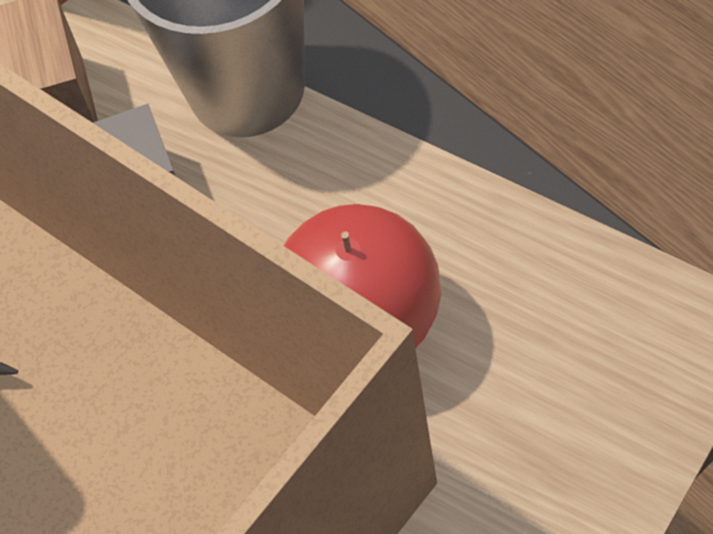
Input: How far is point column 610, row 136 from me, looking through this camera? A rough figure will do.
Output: 149 cm
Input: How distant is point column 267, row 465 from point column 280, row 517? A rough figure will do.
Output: 12 cm
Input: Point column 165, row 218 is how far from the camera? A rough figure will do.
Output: 53 cm
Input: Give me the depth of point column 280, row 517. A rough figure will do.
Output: 47 cm
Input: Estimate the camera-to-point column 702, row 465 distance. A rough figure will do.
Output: 59 cm
